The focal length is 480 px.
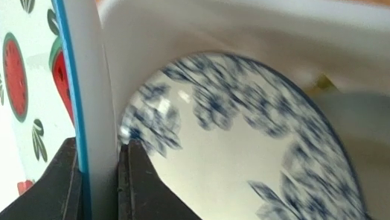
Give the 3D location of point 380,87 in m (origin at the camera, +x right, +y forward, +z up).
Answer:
(0.132, 0.382, 0.017)

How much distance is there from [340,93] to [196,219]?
0.273 metres

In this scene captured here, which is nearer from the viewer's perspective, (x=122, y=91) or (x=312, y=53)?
(x=312, y=53)

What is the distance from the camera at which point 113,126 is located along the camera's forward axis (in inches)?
4.43

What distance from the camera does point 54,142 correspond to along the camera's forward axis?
7.03 inches

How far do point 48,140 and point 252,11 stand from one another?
0.170 metres

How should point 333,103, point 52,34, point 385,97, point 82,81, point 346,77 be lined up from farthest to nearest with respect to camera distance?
1. point 346,77
2. point 333,103
3. point 385,97
4. point 52,34
5. point 82,81

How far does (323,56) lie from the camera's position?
34.7 cm

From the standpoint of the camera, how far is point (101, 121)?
110 mm

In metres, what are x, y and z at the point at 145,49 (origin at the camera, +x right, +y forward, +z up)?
(-0.040, 0.388, 0.049)

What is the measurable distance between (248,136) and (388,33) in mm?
97

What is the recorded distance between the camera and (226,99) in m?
0.325

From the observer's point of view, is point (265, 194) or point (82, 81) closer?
point (82, 81)

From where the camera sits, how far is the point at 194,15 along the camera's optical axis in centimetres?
35.3

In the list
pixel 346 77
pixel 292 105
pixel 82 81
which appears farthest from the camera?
pixel 346 77

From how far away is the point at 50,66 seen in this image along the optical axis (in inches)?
6.60

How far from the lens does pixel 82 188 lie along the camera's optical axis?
10.2 centimetres

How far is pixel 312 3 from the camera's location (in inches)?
11.09

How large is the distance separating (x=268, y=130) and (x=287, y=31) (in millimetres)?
64

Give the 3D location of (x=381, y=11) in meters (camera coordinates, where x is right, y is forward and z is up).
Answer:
(0.093, 0.266, 0.051)

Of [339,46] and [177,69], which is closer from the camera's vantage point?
[339,46]

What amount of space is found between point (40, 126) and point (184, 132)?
0.543 feet
